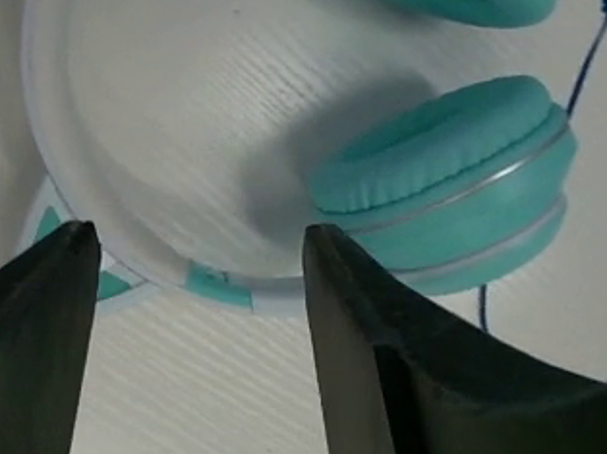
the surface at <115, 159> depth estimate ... 263mm.
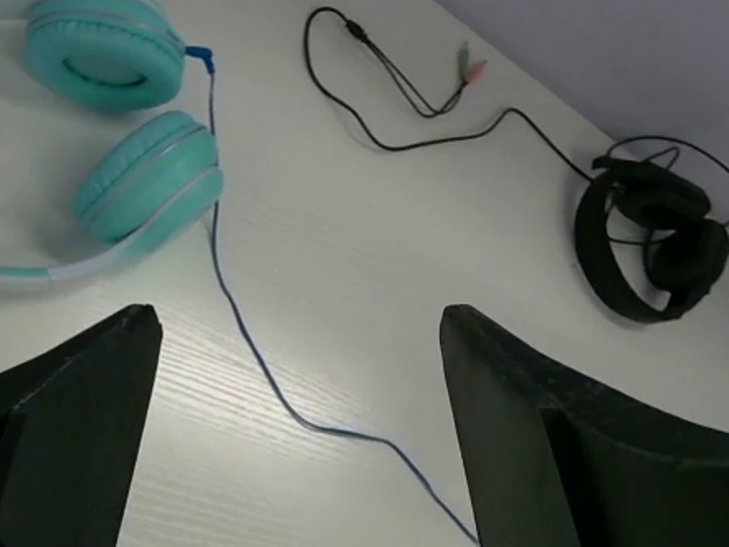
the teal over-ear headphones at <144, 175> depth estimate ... 322mm.
